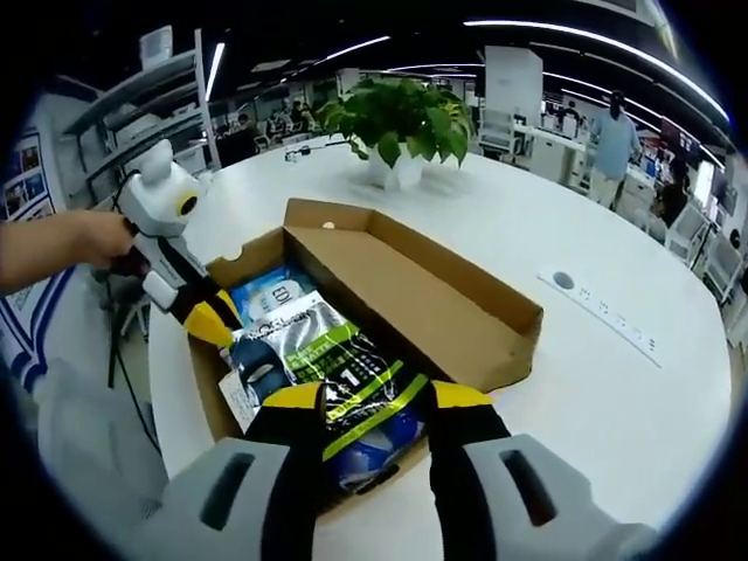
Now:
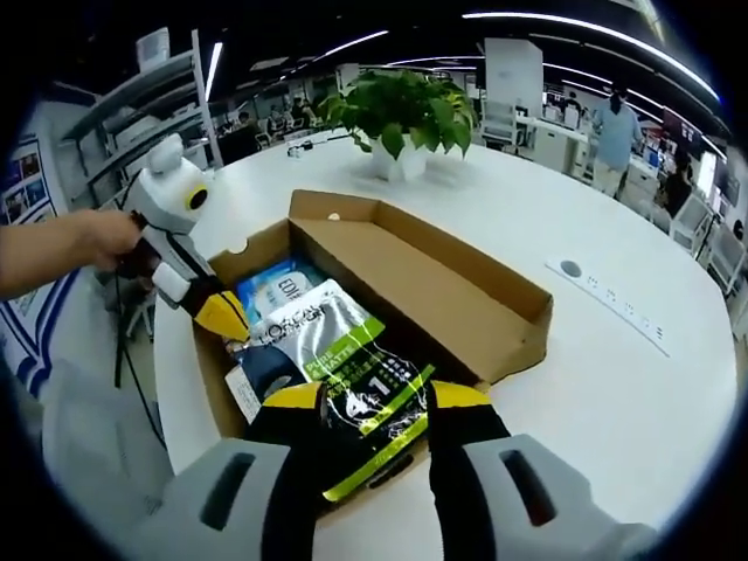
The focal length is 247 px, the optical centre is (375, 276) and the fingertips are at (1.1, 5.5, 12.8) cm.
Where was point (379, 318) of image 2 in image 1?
[367, 330]
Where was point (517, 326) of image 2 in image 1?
[506, 338]
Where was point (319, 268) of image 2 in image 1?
[313, 277]
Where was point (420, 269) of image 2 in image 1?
[411, 280]
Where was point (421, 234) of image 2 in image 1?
[414, 244]
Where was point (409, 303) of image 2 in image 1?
[399, 315]
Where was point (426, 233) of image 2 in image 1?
[418, 243]
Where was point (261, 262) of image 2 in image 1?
[255, 268]
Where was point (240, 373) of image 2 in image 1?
[234, 379]
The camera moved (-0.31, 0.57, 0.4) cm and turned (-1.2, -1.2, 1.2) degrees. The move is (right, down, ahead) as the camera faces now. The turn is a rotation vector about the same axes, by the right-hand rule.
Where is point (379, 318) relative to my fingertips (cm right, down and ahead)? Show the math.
Match in image 1: (367, 330)
Lens distortion: small
Corrected for the turn = (367, 330) rotated by (1.2, 1.2, -1.2) degrees = (373, 325)
Parallax in y = 325 − 318 = 7 px, too small to triangulate
Depth ≈ 20.2 cm
Right of the camera = (x − centre x) × depth ÷ focal length = (379 − 375) × 20.2 ÷ 247 = 0.3 cm
Down from the camera = (y − centre y) × depth ÷ focal length = (318 − 276) × 20.2 ÷ 247 = 3.4 cm
From the fingertips = (right, down, depth) − fingertips = (0.3, 3.4, 20.2) − (1.1, 5.5, 12.8) = (-0.8, -2.1, 7.4) cm
Between the fingers? no
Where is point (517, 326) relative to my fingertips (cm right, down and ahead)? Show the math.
Match in image 1: (506, 338)
Lens distortion: too large to triangulate
Depth ≈ 21.3 cm
Right of the camera ≈ 14.1 cm
Down from the camera ≈ 5.0 cm
From the fingertips = (right, down, depth) − fingertips = (14.1, 5.0, 21.3) − (1.1, 5.5, 12.8) = (13.0, -0.5, 8.5) cm
Between the fingers? no
